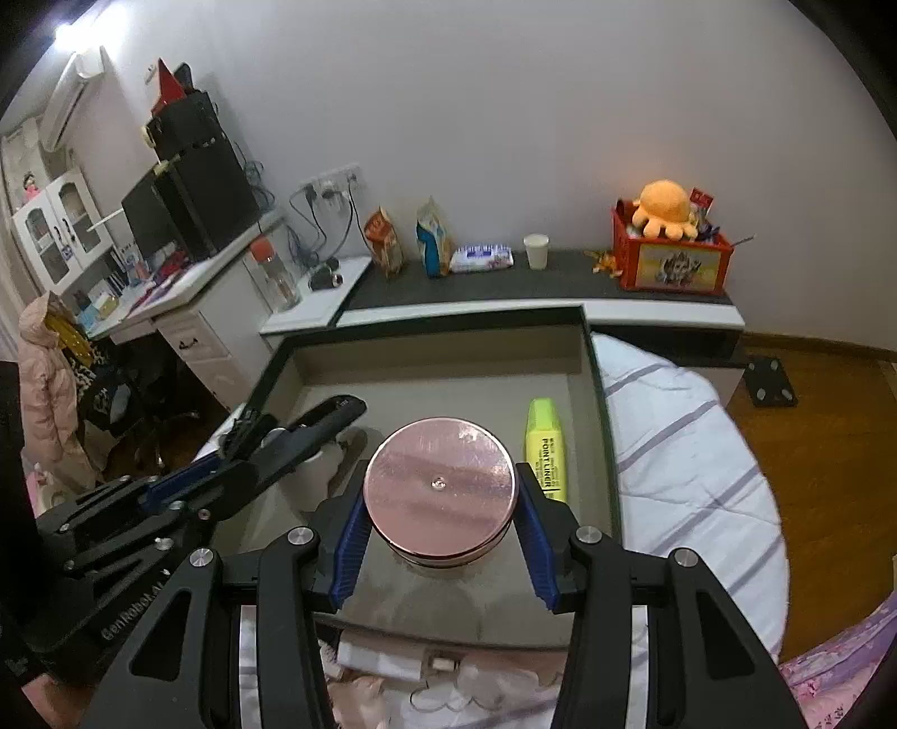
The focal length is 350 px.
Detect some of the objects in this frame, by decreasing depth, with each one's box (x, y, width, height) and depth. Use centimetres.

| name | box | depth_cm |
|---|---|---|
| clear bottle | [249, 237, 51, 74] | 102.3 |
| brown snack bag | [363, 207, 41, 71] | 100.7 |
| white paper cup | [523, 234, 26, 36] | 90.9 |
| black speaker | [122, 137, 138, 125] | 77.4 |
| red box | [612, 200, 121, 95] | 73.1 |
| orange octopus plush toy | [632, 179, 65, 62] | 65.2 |
| gray rectangular tray | [215, 308, 404, 340] | 29.9 |
| yellow highlighter | [525, 398, 42, 104] | 22.1 |

